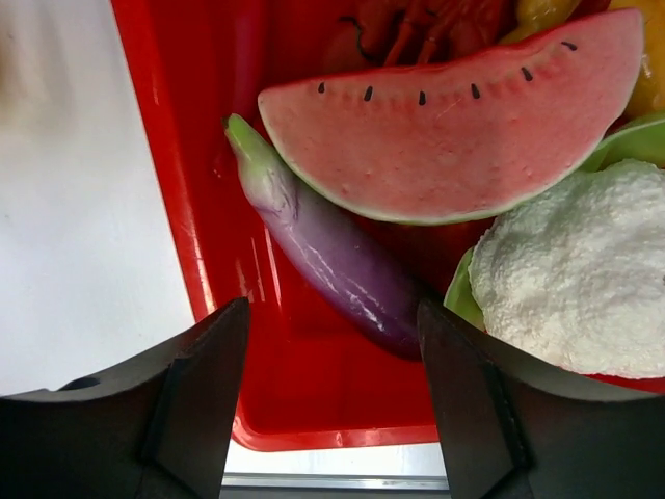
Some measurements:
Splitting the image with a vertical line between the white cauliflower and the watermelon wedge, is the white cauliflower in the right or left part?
right
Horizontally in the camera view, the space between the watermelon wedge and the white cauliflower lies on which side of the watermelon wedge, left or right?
right
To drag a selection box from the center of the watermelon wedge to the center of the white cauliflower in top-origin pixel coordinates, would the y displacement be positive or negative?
positive
